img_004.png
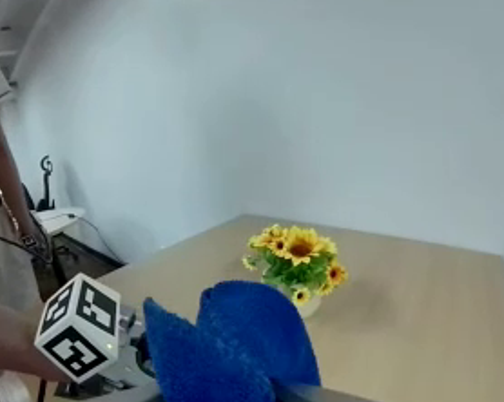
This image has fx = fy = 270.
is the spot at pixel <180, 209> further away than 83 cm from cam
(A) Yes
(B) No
A
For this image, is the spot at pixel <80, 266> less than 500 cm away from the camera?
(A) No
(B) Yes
B
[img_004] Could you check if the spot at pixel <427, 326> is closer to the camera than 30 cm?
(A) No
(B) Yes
A
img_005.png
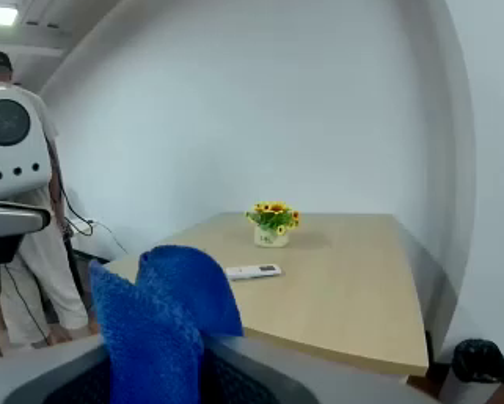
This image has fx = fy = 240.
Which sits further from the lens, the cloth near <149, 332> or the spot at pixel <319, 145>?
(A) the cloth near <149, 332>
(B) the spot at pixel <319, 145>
B
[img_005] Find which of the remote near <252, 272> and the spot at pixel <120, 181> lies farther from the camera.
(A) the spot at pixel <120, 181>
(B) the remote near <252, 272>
A
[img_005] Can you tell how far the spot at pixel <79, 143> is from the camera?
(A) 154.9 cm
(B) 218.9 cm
B
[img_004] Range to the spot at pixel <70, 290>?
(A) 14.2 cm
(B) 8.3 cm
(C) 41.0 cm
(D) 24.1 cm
D
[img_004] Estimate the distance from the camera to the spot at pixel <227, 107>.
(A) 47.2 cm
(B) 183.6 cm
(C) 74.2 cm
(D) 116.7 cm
D
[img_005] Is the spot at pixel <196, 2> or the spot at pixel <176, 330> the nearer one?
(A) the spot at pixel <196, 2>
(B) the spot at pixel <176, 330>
B
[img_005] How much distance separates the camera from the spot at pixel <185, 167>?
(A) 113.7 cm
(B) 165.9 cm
B
